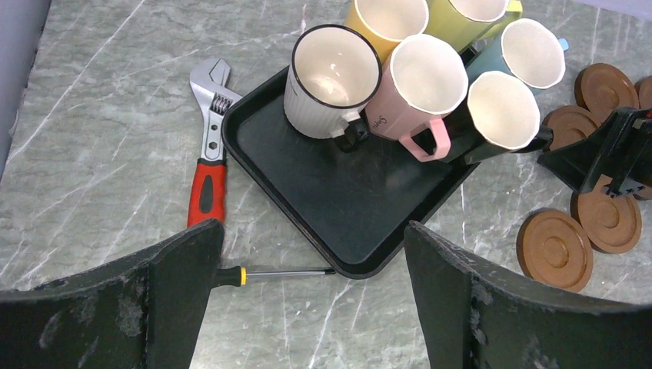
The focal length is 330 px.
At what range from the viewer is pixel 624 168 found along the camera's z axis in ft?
1.14

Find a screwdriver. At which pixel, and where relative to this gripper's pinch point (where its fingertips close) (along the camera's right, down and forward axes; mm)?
(276, 272), offset (-45, 74, 202)

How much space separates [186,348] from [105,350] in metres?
0.05

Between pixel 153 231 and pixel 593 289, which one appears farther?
pixel 593 289

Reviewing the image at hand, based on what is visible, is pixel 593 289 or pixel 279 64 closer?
pixel 279 64

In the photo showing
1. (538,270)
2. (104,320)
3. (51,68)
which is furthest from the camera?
(538,270)

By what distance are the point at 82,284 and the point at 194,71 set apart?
0.34 m

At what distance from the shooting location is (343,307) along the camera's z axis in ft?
1.20

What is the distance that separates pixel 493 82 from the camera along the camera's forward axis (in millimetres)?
332

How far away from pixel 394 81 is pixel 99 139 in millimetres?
308

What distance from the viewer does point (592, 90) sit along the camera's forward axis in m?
0.50

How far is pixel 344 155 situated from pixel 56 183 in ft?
0.99

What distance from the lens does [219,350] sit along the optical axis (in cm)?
33.1

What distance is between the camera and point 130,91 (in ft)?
1.19

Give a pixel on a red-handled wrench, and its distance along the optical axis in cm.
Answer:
[207, 177], 34.9 cm

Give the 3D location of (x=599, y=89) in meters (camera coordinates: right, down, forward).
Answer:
(0.424, -0.150, 0.507)

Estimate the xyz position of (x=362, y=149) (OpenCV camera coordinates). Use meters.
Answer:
(0.046, -0.045, 0.408)

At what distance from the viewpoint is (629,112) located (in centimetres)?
32.5

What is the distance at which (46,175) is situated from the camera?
1.081ft
